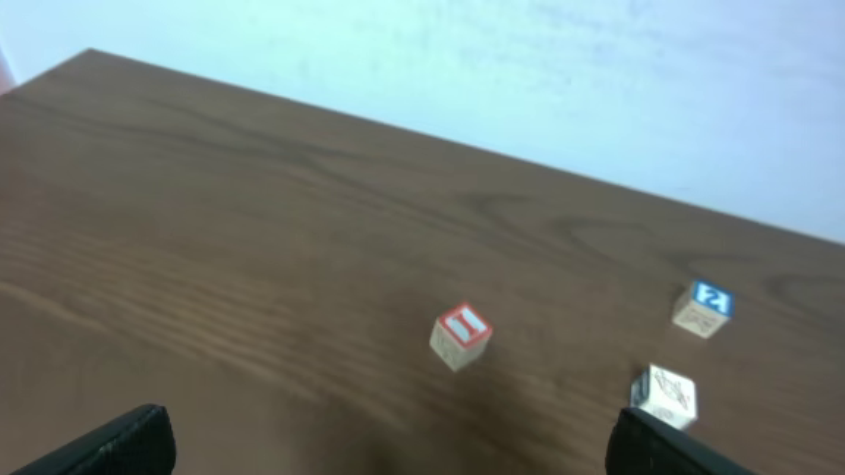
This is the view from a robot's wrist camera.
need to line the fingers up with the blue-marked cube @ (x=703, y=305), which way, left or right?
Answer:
Right
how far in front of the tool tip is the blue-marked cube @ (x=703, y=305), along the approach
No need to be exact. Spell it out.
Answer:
Twenty-five centimetres
